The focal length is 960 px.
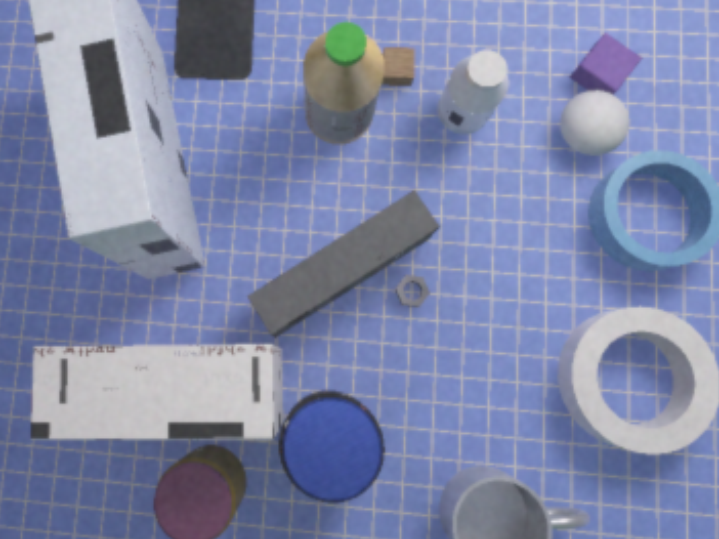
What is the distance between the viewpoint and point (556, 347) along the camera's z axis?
88.0 centimetres

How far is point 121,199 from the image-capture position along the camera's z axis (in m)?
0.577

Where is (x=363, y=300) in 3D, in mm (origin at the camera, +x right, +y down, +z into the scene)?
(2, 26, 875)

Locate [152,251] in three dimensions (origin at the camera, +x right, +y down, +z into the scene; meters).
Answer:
(-0.152, -0.013, 0.702)

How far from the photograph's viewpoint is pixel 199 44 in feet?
2.895

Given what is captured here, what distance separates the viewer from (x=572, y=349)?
845 mm

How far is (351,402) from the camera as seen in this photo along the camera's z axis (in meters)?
0.769

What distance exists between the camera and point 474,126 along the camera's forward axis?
0.863 metres

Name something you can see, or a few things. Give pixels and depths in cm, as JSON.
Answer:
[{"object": "ball", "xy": [595, 123], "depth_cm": 84.4}, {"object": "box", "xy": [343, 263], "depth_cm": 78.4}]

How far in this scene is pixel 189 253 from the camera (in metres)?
0.757

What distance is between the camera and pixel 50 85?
58.2 centimetres
